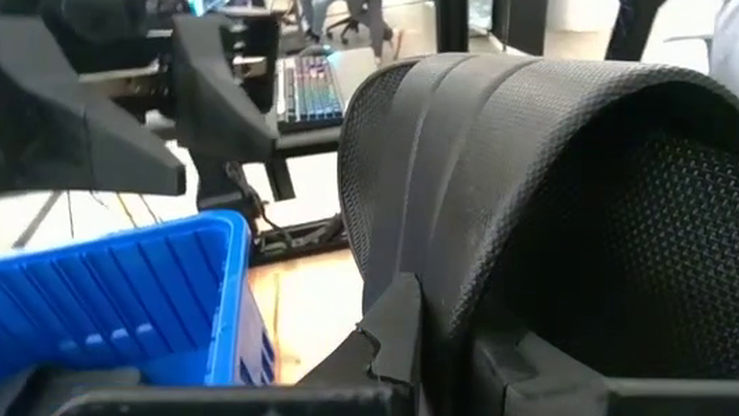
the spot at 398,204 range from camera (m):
0.113
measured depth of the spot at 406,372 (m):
0.061
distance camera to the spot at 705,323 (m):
0.117
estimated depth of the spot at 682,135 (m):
0.117
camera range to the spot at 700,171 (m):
0.116
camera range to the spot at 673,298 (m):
0.123
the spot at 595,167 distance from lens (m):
0.136
